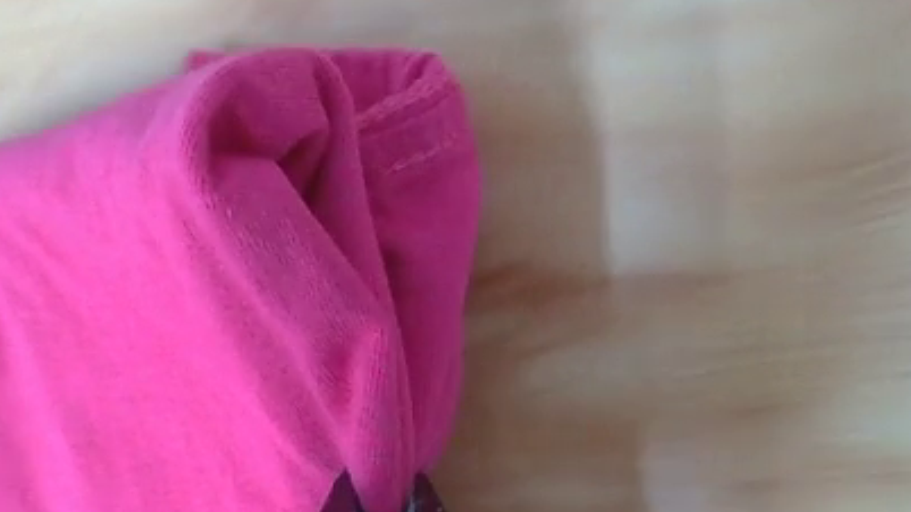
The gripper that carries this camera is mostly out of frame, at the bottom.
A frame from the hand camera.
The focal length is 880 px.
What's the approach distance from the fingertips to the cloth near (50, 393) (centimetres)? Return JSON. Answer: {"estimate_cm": 3.8}
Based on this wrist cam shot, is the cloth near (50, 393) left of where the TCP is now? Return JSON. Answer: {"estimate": true}
